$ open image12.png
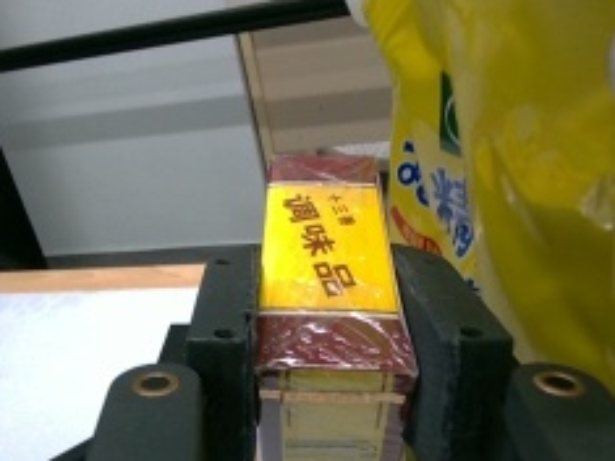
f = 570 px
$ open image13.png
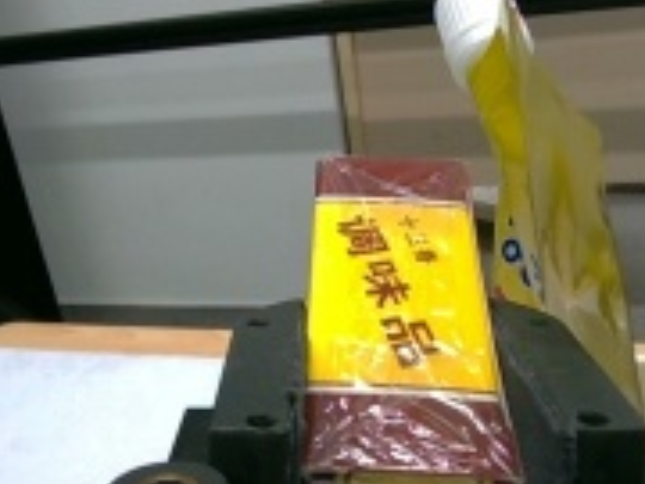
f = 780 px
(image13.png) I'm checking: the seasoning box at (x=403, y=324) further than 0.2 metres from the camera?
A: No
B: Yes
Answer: A
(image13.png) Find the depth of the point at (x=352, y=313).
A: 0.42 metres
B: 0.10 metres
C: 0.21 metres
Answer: B
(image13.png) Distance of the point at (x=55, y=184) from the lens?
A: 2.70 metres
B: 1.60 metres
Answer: B
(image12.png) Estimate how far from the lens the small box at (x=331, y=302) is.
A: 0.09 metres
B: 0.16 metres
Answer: A
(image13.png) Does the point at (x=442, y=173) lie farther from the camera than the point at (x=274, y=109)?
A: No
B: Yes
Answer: A
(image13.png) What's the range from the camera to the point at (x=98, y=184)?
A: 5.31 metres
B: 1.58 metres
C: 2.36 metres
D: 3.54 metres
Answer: B
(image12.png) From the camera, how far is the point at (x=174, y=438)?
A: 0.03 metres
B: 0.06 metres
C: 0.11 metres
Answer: B
